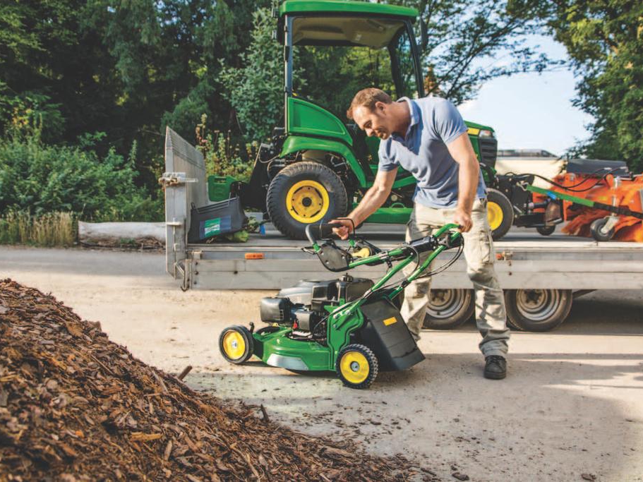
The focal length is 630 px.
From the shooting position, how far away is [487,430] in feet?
11.3

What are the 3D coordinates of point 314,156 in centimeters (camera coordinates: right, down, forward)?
(-7, -88, 655)

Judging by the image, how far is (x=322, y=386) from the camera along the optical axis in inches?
164

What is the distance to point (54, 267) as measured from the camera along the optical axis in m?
8.79

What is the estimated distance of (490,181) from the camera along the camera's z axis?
7.14 meters

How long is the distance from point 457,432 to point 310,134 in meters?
3.79

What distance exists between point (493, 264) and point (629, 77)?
1022 centimetres

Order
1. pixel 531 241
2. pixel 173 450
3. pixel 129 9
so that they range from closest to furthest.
pixel 173 450 → pixel 531 241 → pixel 129 9

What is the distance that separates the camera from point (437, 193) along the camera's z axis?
4504 millimetres

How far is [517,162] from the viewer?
3541cm

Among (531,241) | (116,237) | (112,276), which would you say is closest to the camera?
(531,241)

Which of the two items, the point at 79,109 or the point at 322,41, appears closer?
the point at 322,41

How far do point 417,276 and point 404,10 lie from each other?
3500 mm

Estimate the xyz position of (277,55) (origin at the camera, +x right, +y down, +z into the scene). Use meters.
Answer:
(-1.02, -4.33, 14.68)

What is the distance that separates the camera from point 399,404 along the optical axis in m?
3.84

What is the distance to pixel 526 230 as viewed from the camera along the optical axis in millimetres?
10133

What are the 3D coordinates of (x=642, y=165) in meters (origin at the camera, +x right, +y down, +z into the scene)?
(6.69, -1.57, 13.21)

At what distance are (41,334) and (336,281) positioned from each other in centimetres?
214

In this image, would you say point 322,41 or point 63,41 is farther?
point 63,41

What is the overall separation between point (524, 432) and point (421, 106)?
7.05 ft

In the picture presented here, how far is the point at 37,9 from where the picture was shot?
59.3ft

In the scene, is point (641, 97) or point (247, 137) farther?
point (247, 137)

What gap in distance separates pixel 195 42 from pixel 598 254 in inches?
576
